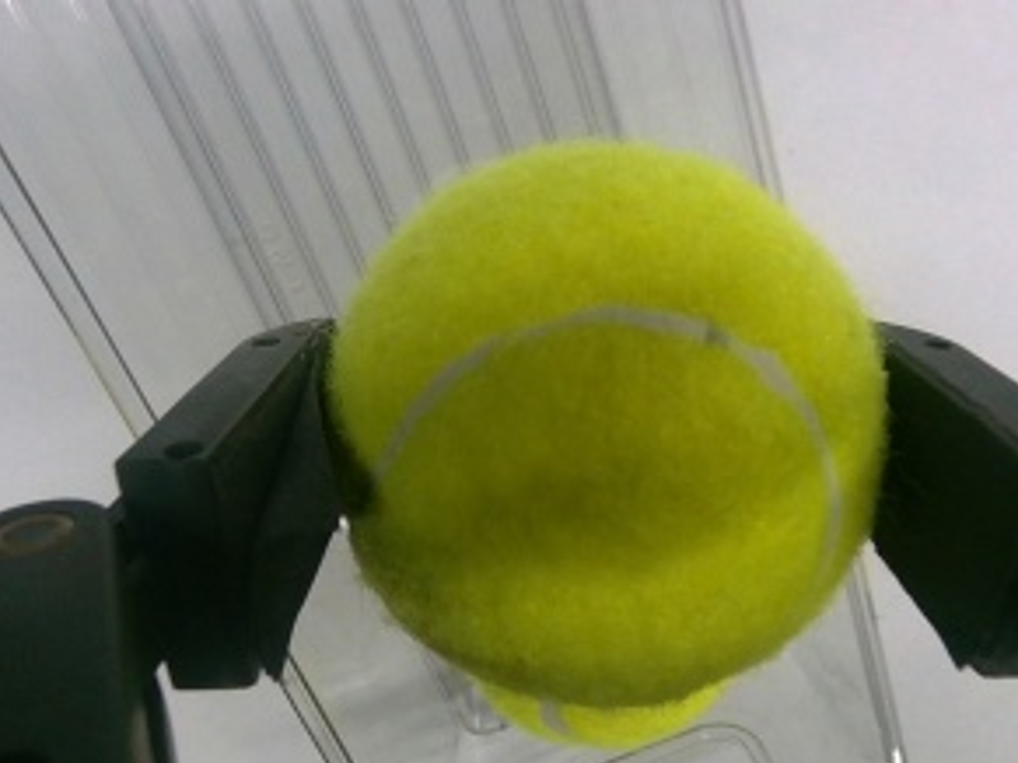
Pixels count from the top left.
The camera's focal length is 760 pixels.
The tennis ball at pixel (606, 372) width in millimeters? approx. 66 mm
Depth to the tennis ball at pixel (606, 372), please. Measure in millimeters. approx. 80 mm
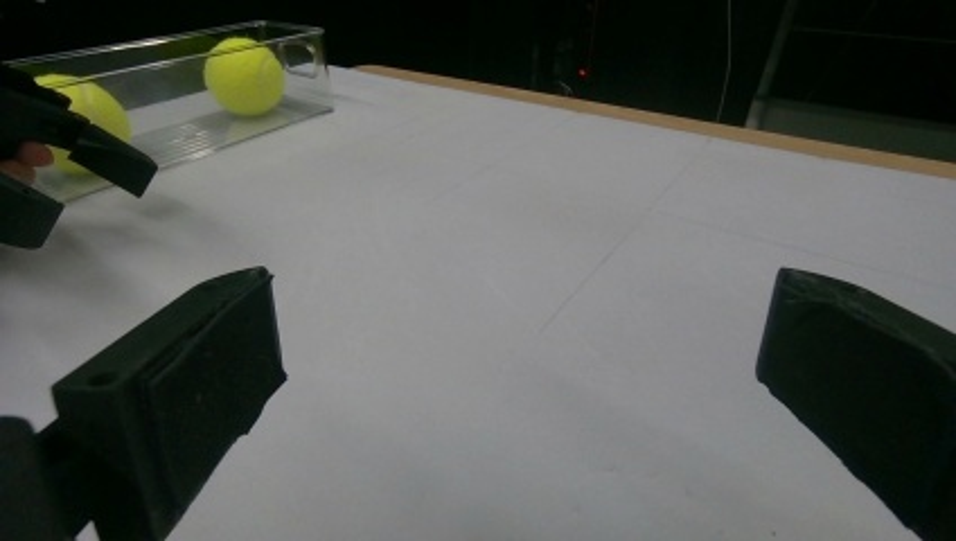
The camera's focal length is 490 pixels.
The yellow-green tennis ball at pixel (244, 75) width in millimeters? approx. 63 mm
Depth to the yellow-green tennis ball at pixel (244, 75), please. Measure in millimeters. approx. 385 mm
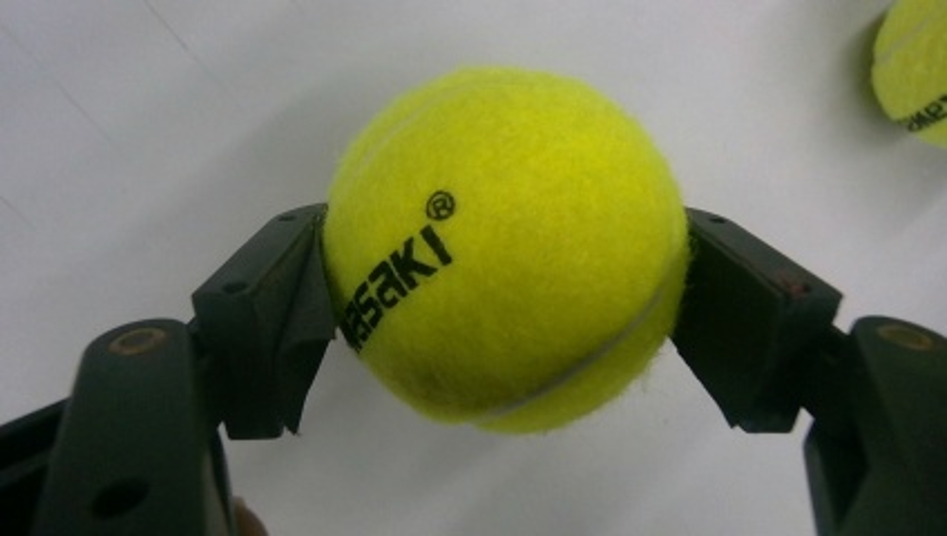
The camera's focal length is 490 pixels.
The fuzzy yellow tennis ball at pixel (503, 235) width in millimeters? approx. 68 mm
Depth to the fuzzy yellow tennis ball at pixel (503, 235), please. Measure in millimeters. approx. 75 mm
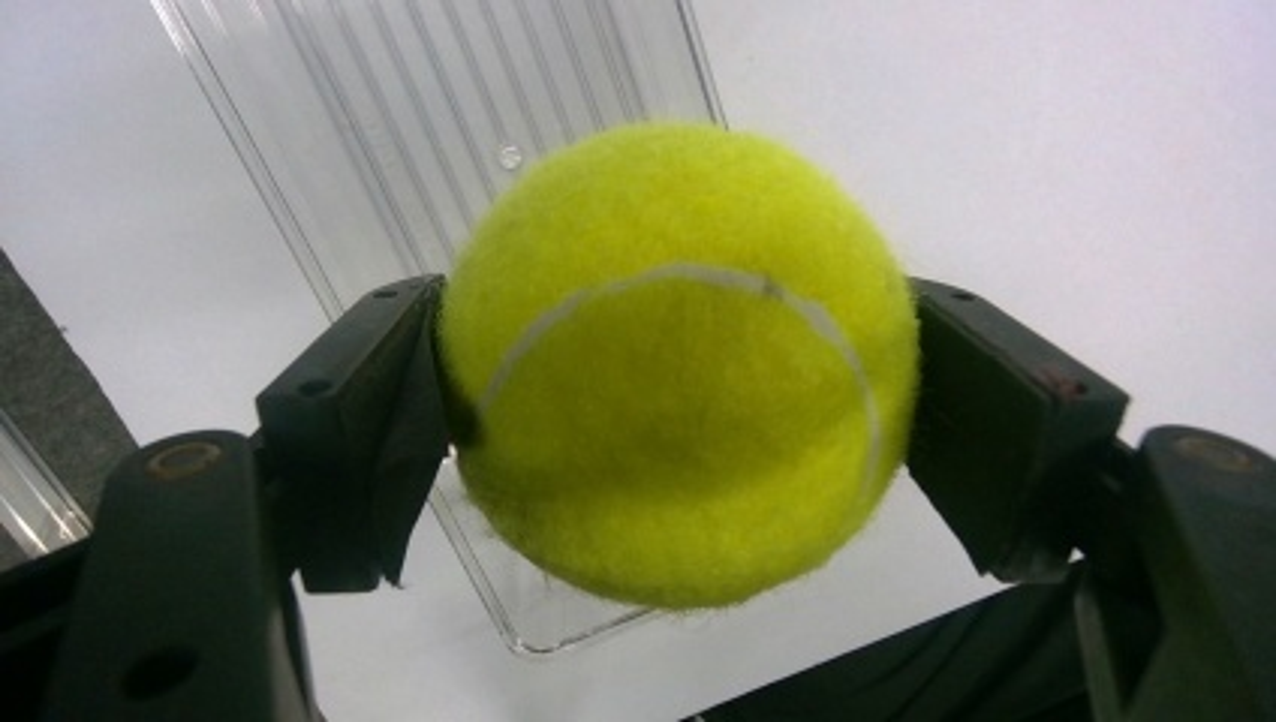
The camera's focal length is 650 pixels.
Depth to the yellow-green tennis ball at pixel (678, 323), please. Measure in millimeters. approx. 79 mm
